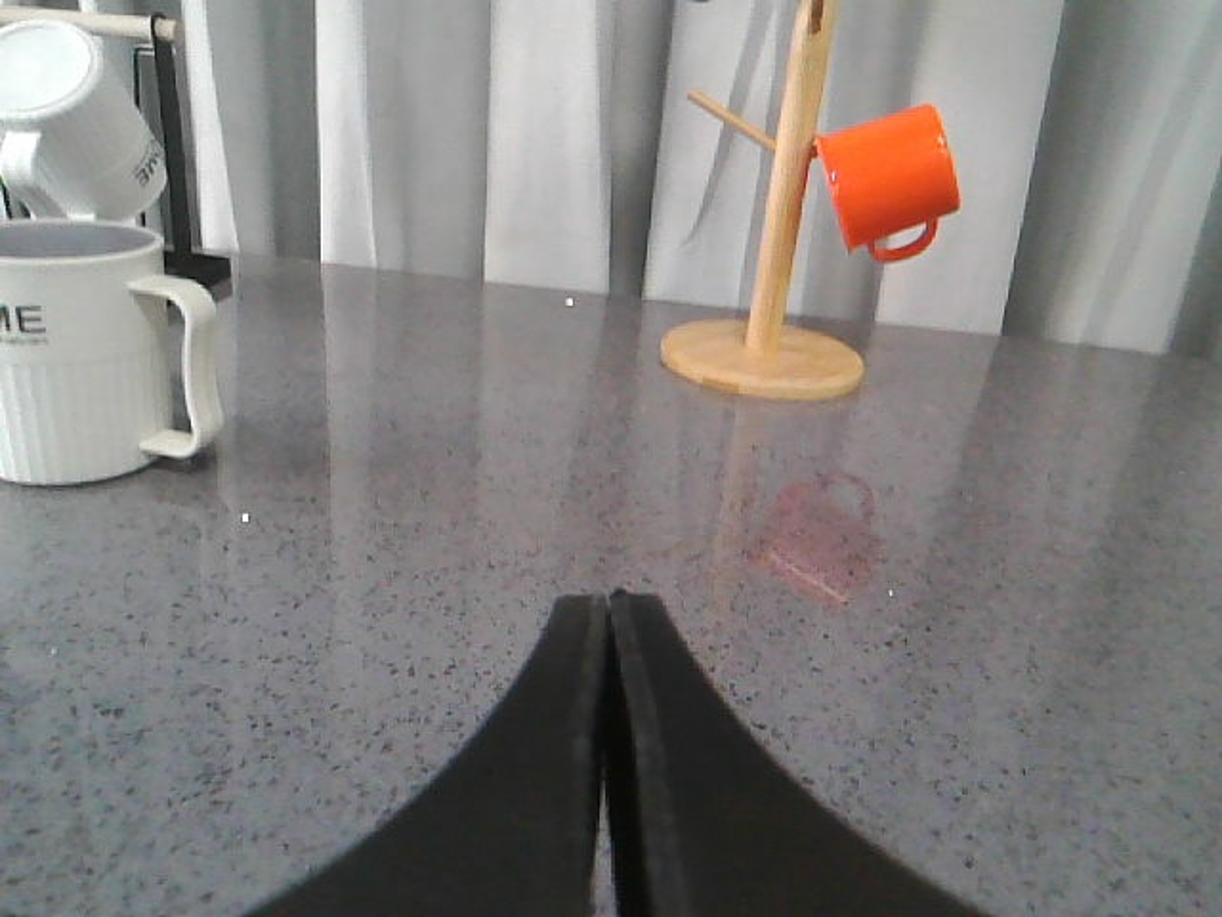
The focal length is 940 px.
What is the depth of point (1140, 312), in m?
0.717
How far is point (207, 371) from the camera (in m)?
0.391
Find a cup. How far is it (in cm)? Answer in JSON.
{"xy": [86, 291], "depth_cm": 36.3}
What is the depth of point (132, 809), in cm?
24.0
